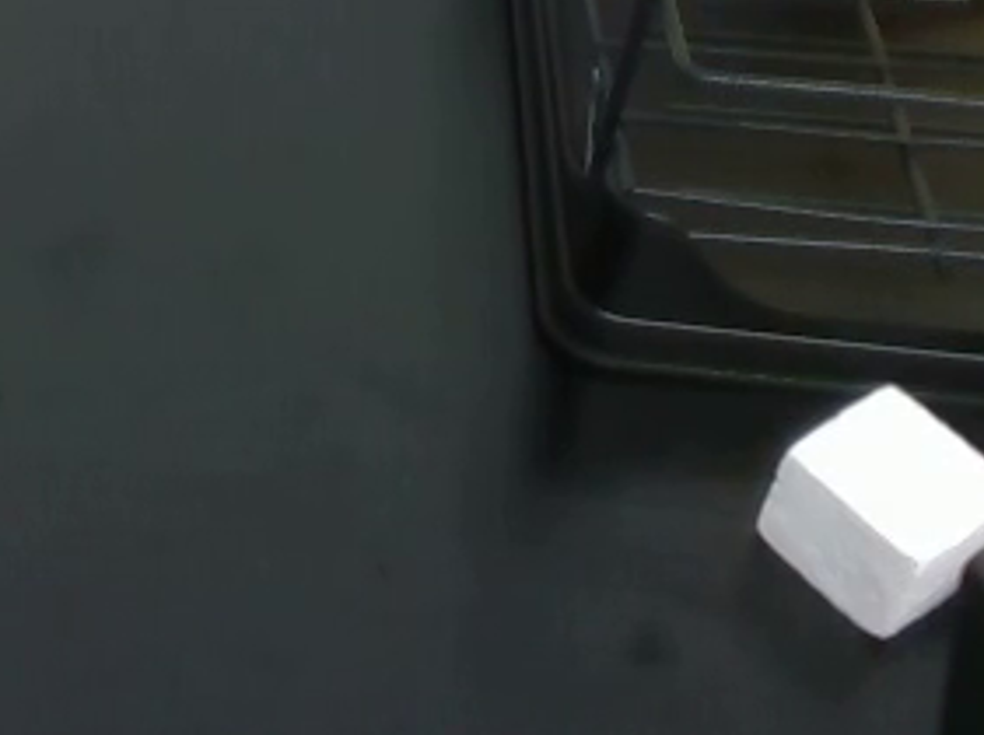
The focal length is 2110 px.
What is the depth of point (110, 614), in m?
0.419
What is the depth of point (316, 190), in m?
0.529
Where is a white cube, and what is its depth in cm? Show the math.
Position in the image: (884, 502)
Edges: (813, 587), (948, 431)
Size in the image = √((948 − 813)² + (587 − 431)²) = 206 px
Physical size ≈ 4.3 cm
Distance = focal length × physical size ÷ size in the image = 2110 × 4.3 ÷ 206 = 44.0 cm
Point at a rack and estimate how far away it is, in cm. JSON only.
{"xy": [821, 155], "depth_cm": 53.2}
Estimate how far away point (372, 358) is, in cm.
48.4
